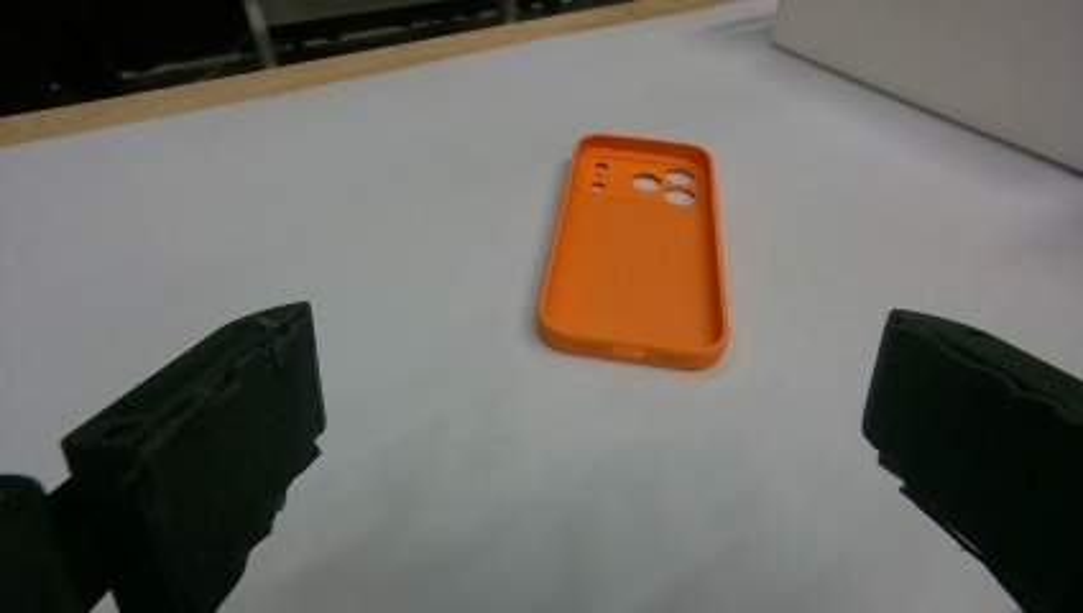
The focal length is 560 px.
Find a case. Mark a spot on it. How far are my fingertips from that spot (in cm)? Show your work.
Where the fingertips would meet: pixel (588, 344), depth: about 11.4 cm
Case: pixel (637, 251), depth: about 26.1 cm
Ahead = object depth - fingertip depth = 26.1 - 11.4 = 14.7 cm
Right of the fingertips: about 3.5 cm
Down from the fingertips: about -3.4 cm
Distance = sqrt(ahead^2 + right^2 + down^2) = sqrt(14.7^2 + 3.5^2 + (-3.4)^2) = 15.5 cm
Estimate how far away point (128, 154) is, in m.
0.307
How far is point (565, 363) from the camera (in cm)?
21.3
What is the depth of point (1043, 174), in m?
0.327
